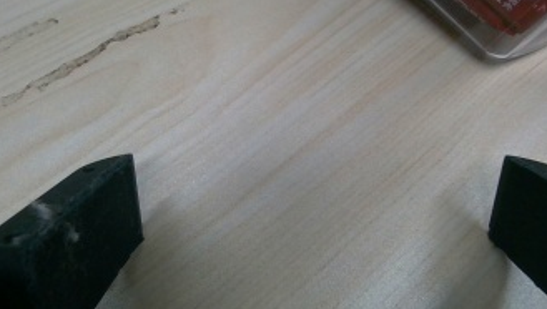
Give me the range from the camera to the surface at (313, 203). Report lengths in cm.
10.0 cm from the camera.
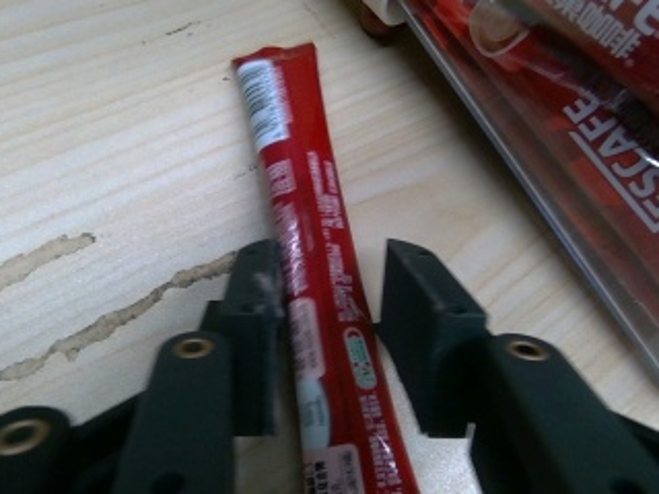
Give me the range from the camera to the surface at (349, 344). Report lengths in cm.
8.2 cm from the camera.
